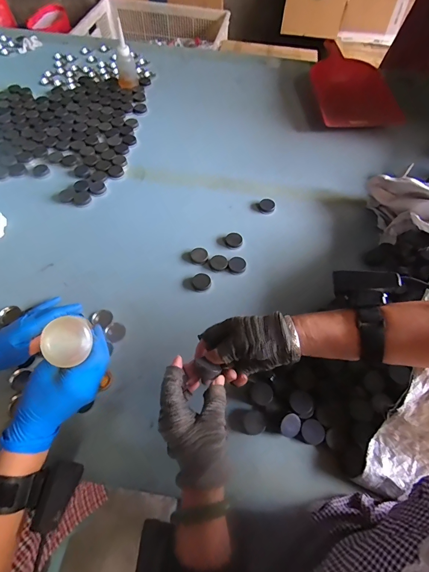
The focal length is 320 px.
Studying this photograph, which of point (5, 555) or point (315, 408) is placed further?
point (315, 408)

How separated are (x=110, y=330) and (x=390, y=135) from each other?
2.615 ft

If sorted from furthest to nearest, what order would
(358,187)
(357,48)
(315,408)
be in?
(357,48)
(358,187)
(315,408)

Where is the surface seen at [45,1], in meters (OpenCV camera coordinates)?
(-1.047, -1.767, 1.981)

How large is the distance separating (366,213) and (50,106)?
842mm

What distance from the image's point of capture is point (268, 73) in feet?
3.012

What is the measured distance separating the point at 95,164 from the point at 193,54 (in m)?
0.563

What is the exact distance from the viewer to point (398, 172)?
74.8 centimetres

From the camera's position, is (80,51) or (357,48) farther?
(357,48)

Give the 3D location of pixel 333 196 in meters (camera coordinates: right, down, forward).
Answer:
(0.265, -0.199, 0.710)

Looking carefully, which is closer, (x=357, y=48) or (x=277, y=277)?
(x=277, y=277)

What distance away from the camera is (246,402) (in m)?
0.474

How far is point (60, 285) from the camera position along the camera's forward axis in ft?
1.895

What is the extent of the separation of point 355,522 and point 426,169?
759 millimetres

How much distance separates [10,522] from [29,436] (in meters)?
0.096

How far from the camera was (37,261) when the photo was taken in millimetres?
604

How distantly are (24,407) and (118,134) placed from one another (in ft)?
2.193

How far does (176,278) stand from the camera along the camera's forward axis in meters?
0.591

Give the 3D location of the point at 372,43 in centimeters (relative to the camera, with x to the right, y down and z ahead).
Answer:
(85.9, -131.9, 173.5)

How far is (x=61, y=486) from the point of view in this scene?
0.378m

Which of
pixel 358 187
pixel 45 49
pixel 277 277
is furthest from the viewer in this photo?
pixel 45 49

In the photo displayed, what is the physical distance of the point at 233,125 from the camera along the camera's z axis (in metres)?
0.865

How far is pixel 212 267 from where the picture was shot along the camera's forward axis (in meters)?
0.601
